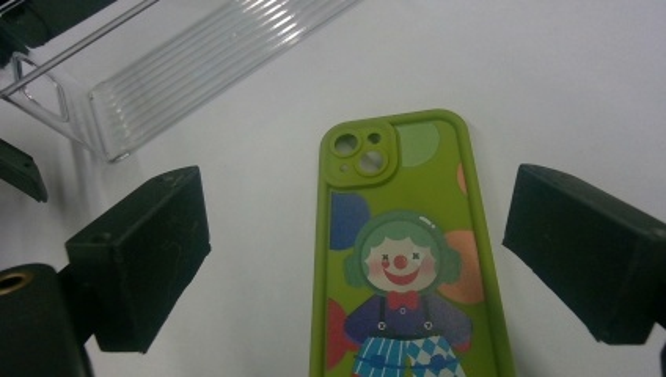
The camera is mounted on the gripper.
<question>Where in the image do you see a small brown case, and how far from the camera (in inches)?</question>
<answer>The camera can't see the small brown case from here.</answer>
